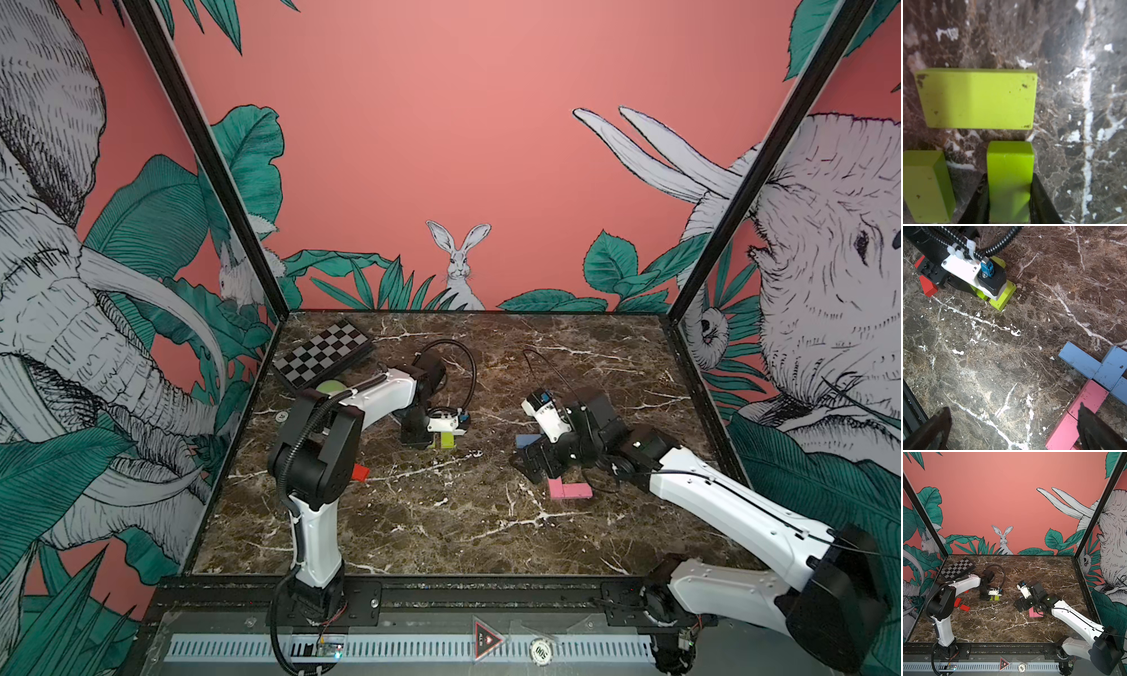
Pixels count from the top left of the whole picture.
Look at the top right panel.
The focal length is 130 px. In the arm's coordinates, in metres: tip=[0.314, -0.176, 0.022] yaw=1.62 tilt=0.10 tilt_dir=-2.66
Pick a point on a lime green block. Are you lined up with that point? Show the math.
Lime green block: pixel (1009, 174)
Going straight down, the gripper lands at: (1010, 179)
Error right in the image ≈ 0.000 m
Error up in the image ≈ 0.018 m
Image right, in the arm's axes = (cos(yaw), sin(yaw)) = (cos(1.62), sin(1.62)) = (-0.049, 0.999)
Image up, in the arm's axes = (-sin(yaw), cos(yaw)) = (-0.999, -0.049)
Move = error right × image right + error up × image up = 0.000 × (-0.049, 0.999) + 0.018 × (-0.999, -0.049) = (-0.018, -0.001) m
New position = tip + move = (0.314, -0.176) + (-0.018, -0.001) = (0.296, -0.177) m
Length of the move = √((-0.018)² + (-0.001)²) = 0.018 m
Lined up (within 0.02 m)? 0.018 < 0.02, so yes
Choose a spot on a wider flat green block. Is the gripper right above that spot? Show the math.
Wider flat green block: pixel (976, 98)
Going straight down, the gripper lands at: (1010, 179)
Error right in the image ≈ -0.017 m
Error up in the image ≈ 0.063 m
Image right, in the arm's axes = (cos(yaw), sin(yaw)) = (cos(1.62), sin(1.62)) = (-0.049, 0.999)
Image up, in the arm's axes = (-sin(yaw), cos(yaw)) = (-0.999, -0.049)
Move = error right × image right + error up × image up = -0.017 × (-0.049, 0.999) + 0.063 × (-0.999, -0.049) = (-0.062, -0.020) m
New position = tip + move = (0.314, -0.176) + (-0.062, -0.020) = (0.252, -0.196) m
Length of the move = √((-0.062)² + (-0.020)²) = 0.065 m
Lined up (within 0.02 m)? 0.065 ≥ 0.02, so no
